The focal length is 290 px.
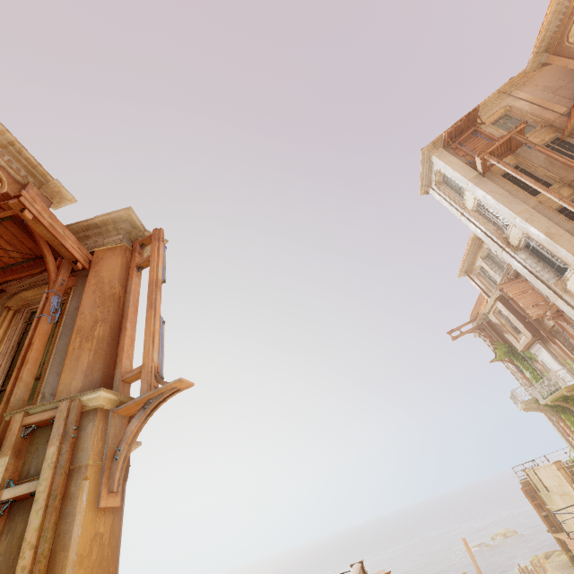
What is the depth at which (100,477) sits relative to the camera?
3.78m

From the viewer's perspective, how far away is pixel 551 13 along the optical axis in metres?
14.7

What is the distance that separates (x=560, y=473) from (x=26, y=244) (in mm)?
27181

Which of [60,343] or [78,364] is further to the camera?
[60,343]

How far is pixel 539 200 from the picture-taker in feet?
50.1

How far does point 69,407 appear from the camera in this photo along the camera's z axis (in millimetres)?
4020

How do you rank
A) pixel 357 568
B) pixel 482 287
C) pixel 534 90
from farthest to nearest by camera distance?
1. pixel 482 287
2. pixel 534 90
3. pixel 357 568

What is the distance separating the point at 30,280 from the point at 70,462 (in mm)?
5114

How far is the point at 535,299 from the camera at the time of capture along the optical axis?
20.8 metres

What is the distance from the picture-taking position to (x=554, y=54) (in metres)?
15.5

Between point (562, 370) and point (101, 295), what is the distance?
27652mm

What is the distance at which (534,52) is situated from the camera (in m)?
15.9

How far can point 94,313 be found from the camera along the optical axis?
18.2ft

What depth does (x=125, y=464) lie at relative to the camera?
157 inches

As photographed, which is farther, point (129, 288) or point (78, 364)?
point (129, 288)

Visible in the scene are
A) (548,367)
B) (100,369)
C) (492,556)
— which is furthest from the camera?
(492,556)

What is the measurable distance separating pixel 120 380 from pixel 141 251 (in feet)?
11.3

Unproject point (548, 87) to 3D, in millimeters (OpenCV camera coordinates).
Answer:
(15728, -12005, 17266)

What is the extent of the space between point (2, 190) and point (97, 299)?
5561 millimetres

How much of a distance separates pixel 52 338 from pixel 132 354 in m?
2.39

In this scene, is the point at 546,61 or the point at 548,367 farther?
the point at 548,367

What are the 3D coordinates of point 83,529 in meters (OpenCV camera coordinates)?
(-2.37, 2.83, 3.35)

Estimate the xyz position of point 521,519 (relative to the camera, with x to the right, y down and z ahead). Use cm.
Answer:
(5649, 5606, 6912)
